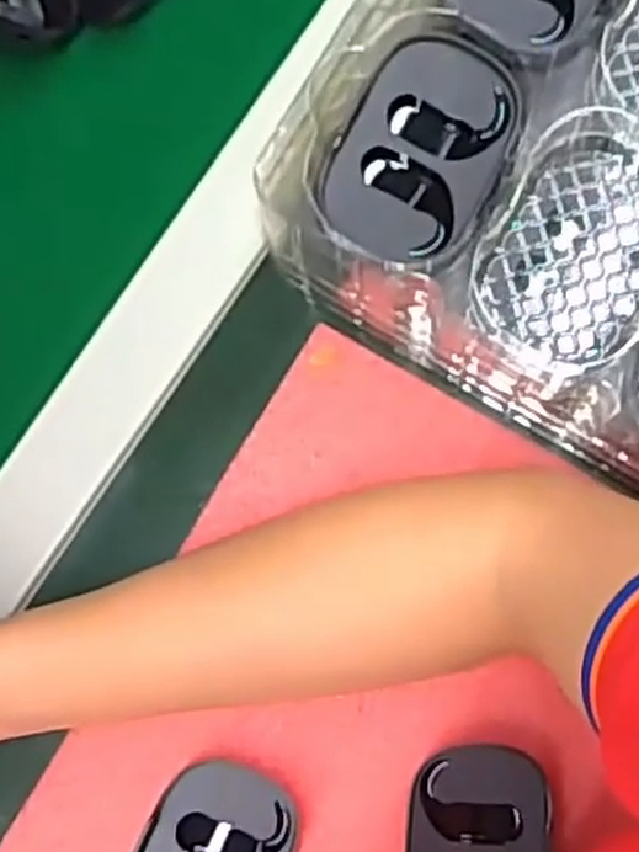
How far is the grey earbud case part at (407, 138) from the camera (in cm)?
37.2
